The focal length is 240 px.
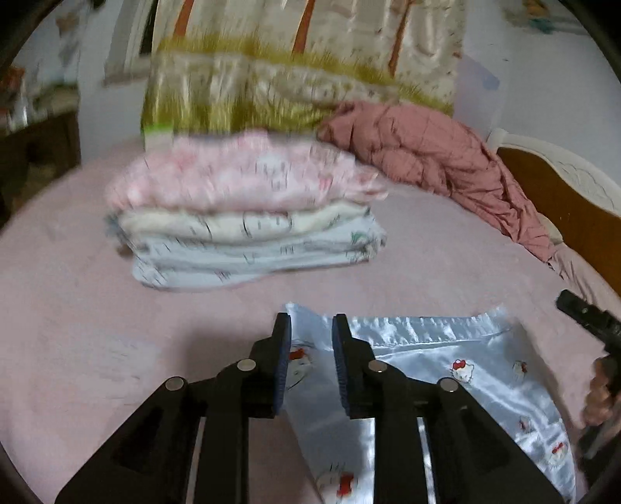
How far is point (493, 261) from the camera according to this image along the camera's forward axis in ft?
1.350

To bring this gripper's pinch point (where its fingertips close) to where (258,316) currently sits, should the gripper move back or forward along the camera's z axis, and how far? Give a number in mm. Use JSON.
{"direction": "forward", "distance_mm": 74}

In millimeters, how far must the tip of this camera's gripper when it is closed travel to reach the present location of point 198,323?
109

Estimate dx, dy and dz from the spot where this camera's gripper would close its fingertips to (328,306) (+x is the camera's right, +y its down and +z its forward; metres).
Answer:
(0.020, 0.013, 0.102)

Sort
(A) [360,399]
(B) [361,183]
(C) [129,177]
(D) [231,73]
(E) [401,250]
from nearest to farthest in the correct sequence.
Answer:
1. (A) [360,399]
2. (C) [129,177]
3. (B) [361,183]
4. (E) [401,250]
5. (D) [231,73]

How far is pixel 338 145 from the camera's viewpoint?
31.15 inches

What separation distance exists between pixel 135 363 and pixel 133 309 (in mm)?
57

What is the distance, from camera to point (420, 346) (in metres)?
0.202

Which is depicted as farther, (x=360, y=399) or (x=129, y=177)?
(x=129, y=177)

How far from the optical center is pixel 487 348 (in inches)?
8.14

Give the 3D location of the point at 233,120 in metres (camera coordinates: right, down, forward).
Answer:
(-0.293, -0.533, 0.772)

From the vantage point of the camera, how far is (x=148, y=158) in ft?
0.600

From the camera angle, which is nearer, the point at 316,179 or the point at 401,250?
the point at 316,179

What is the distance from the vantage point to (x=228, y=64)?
2.004 ft

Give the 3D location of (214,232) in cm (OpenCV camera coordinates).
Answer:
(-8.5, -2.4, 20.0)

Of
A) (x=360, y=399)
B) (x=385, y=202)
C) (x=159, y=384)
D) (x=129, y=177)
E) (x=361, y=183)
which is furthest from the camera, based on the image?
(x=385, y=202)

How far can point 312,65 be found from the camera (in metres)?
0.732

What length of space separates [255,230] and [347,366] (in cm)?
16.3

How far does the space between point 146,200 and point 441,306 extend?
34.3 cm

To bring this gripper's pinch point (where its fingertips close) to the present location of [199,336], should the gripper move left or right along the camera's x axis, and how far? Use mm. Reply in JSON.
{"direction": "left", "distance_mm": 90}

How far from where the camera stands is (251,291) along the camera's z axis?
0.227 meters

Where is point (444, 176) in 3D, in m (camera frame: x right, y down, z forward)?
(0.497, -0.302, 0.735)

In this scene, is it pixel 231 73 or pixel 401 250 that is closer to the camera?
pixel 401 250

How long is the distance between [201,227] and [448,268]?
1.178 ft

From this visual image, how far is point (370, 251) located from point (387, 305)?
7.8cm

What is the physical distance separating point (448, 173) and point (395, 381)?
89.1 cm

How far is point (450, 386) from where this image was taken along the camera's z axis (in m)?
0.060
